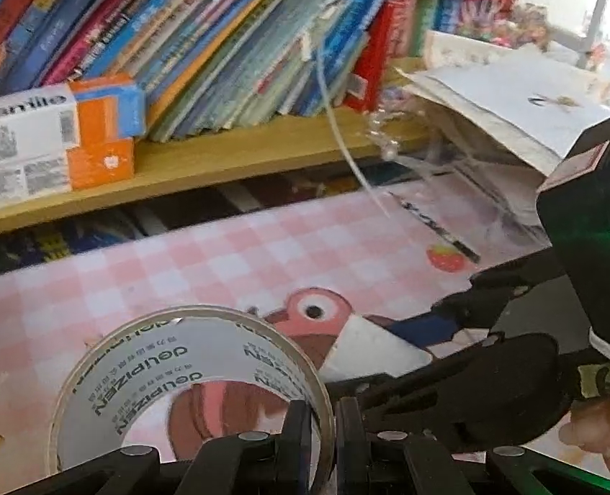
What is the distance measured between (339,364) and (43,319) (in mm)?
231

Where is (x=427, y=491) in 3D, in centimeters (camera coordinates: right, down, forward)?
(1.9, 3.8, 7.6)

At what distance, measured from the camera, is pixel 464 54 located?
23.10 inches

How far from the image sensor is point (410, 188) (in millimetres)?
562

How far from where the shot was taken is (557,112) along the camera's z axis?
0.495 meters

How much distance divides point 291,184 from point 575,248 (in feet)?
1.726

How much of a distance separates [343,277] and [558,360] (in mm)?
286

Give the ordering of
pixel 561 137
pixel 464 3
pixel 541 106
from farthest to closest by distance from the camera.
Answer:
1. pixel 464 3
2. pixel 541 106
3. pixel 561 137

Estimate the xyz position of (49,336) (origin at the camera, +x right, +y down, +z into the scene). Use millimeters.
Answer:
(-182, 61, 348)

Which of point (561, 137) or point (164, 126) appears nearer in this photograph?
point (561, 137)

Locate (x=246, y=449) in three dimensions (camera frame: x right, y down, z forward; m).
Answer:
(-0.011, 0.037, 0.094)

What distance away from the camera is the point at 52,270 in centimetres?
40.1

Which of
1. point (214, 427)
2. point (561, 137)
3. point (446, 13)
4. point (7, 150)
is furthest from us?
point (446, 13)

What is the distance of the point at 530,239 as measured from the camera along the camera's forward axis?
515mm

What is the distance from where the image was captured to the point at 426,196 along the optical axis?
55.6cm

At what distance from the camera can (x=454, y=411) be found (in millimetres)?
164

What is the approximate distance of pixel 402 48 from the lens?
59.3cm

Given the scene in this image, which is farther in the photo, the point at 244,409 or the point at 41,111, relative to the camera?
the point at 41,111

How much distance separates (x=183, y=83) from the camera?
458 millimetres

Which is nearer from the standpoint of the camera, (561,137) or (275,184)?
(561,137)

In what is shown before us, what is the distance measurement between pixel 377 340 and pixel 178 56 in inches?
13.22

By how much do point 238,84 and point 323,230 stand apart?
168 millimetres

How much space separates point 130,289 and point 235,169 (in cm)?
15.2
